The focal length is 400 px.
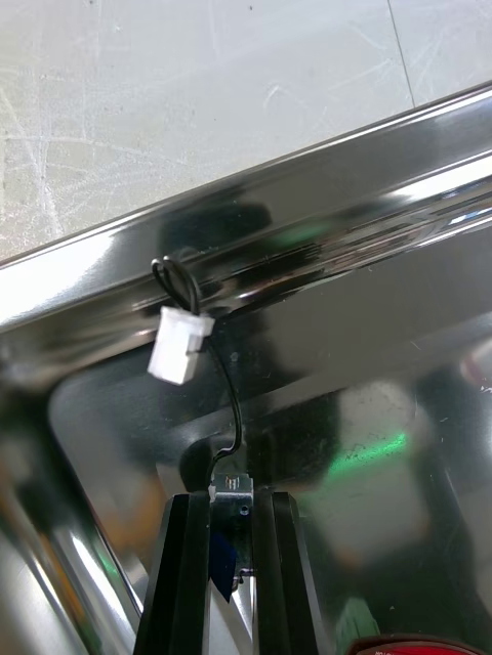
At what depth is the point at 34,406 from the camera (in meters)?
0.105

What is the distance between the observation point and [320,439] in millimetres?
113

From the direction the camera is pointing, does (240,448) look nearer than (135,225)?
No

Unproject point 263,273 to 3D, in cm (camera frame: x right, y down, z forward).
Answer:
(0.7, -1.1, 9.7)

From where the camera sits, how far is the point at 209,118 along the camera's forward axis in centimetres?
9.9

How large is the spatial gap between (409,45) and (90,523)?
15.1cm

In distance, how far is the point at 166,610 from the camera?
7.1 centimetres

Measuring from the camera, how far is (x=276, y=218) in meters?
0.073

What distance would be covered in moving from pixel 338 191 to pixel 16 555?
0.375ft

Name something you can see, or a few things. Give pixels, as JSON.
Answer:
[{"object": "thin black cable", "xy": [238, 422]}]

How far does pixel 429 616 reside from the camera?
127 mm

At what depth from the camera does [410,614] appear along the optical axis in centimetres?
12.6

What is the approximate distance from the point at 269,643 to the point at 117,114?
11.3 cm

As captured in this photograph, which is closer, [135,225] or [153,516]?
[135,225]

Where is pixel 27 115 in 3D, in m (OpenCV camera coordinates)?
(-0.051, -0.049, 0.097)

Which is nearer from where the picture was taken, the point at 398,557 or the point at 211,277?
the point at 211,277

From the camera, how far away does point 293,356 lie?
0.355ft

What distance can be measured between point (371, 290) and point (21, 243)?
0.091 meters
